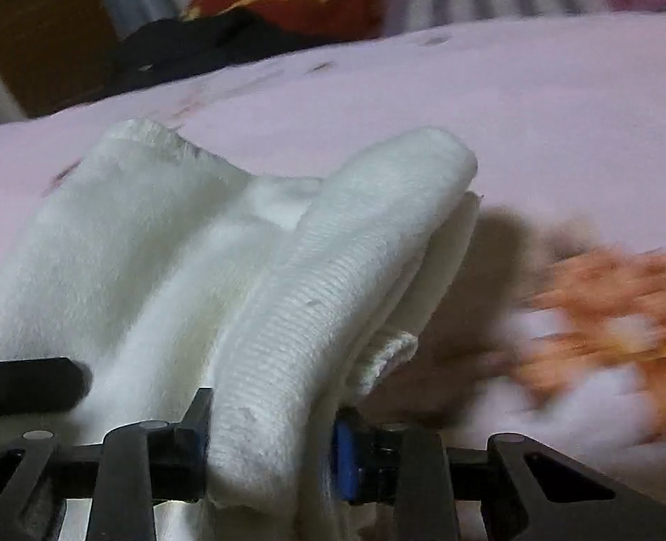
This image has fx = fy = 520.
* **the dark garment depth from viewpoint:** 1005 millimeters.
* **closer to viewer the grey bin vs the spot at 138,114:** Can't see any grey bin.
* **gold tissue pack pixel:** Not in this picture.
